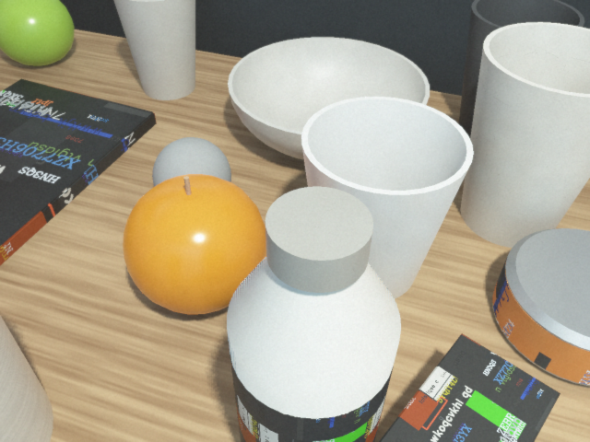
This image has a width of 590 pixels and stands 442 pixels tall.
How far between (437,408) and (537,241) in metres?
0.125

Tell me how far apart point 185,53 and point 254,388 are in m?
0.343

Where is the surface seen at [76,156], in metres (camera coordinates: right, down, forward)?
(-0.157, -0.047, 0.389)

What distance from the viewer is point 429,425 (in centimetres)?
21.5

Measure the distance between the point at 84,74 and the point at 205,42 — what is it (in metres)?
0.395

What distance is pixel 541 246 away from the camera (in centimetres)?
29.4

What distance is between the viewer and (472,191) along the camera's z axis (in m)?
0.336

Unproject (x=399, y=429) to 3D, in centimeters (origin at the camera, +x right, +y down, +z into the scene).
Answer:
(4.1, 8.2, 21.4)

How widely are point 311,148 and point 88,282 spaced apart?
0.503ft

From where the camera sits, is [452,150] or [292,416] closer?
[292,416]

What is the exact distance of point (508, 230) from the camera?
0.332 meters

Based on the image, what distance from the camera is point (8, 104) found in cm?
43.9

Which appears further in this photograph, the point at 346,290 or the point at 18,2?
the point at 18,2

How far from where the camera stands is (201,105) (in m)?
0.462

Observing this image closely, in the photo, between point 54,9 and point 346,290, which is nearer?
point 346,290

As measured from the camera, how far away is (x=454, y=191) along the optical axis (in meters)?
0.256

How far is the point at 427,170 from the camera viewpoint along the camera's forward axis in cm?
30.2
